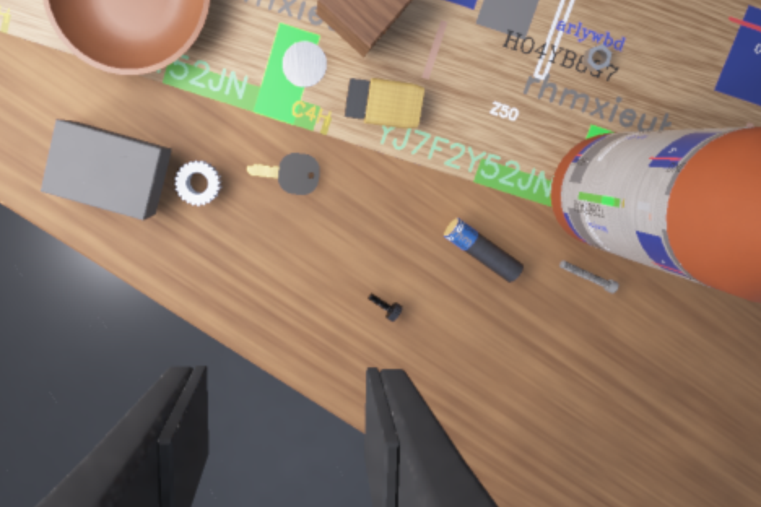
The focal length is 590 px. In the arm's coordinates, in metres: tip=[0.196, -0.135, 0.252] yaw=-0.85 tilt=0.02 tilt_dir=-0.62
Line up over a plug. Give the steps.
Plug: at (384, 103)
Spot straight below the gripper: (295, 225)
Offset right in the image ~ 0.051 m
Offset up in the image ~ 0.072 m
Image right, in the arm's axes = (cos(yaw), sin(yaw)) = (cos(-0.85), sin(-0.85)) = (0.660, -0.751)
Image up, in the arm's axes = (-sin(yaw), cos(yaw)) = (0.751, 0.660)
Move = offset right * image right + offset up * image up = 0.051 * (0.660, -0.751) + 0.072 * (0.751, 0.660) = (0.088, 0.009) m
Target = tip + move = (0.196, -0.135) + (0.088, 0.009) = (0.284, -0.126) m
Length of the move = sqrt(0.088**2 + 0.009**2) = 0.088 m
Lined up before moving (within 0.02 m)? 0.088 >= 0.02, so no
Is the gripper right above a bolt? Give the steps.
Bolt: at (387, 307)
Spot straight below the gripper: (295, 225)
Offset right in the image ~ 0.058 m
Offset up in the image ~ -0.051 m
Image right, in the arm's axes = (cos(yaw), sin(yaw)) = (cos(-0.85), sin(-0.85)) = (0.660, -0.751)
Image up, in the arm's axes = (-sin(yaw), cos(yaw)) = (0.751, 0.660)
Move = offset right * image right + offset up * image up = 0.058 * (0.660, -0.751) + (-0.051) * (0.751, 0.660) = (0.000, -0.077) m
Target = tip + move = (0.196, -0.135) + (0.000, -0.077) = (0.196, -0.212) m
Length of the move = sqrt(0.000**2 + (-0.077)**2) = 0.077 m
Lined up (within 0.02 m)? 0.077 >= 0.02, so no
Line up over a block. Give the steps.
Block: at (104, 169)
Spot straight below the gripper: (295, 225)
Offset right in the image ~ -0.106 m
Offset up in the image ~ 0.035 m
Image right, in the arm's axes = (cos(yaw), sin(yaw)) = (cos(-0.85), sin(-0.85)) = (0.660, -0.751)
Image up, in the arm's axes = (-sin(yaw), cos(yaw)) = (0.751, 0.660)
Move = offset right * image right + offset up * image up = -0.106 * (0.660, -0.751) + 0.035 * (0.751, 0.660) = (-0.044, 0.103) m
Target = tip + move = (0.196, -0.135) + (-0.044, 0.103) = (0.152, -0.032) m
Length of the move = sqrt((-0.044)**2 + 0.103**2) = 0.112 m
Lined up before moving (within 0.02 m)? 0.112 >= 0.02, so no
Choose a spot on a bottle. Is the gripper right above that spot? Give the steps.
Bottle: at (730, 207)
Spot straight below the gripper: (295, 225)
Offset right in the image ~ 0.161 m
Offset up in the image ~ 0.026 m
Image right, in the arm's axes = (cos(yaw), sin(yaw)) = (cos(-0.85), sin(-0.85)) = (0.660, -0.751)
Image up, in the arm's axes = (-sin(yaw), cos(yaw)) = (0.751, 0.660)
Move = offset right * image right + offset up * image up = 0.161 * (0.660, -0.751) + 0.026 * (0.751, 0.660) = (0.126, -0.104) m
Target = tip + move = (0.196, -0.135) + (0.126, -0.104) = (0.322, -0.239) m
Length of the move = sqrt(0.126**2 + (-0.104)**2) = 0.163 m
Lined up (within 0.02 m)? 0.163 >= 0.02, so no
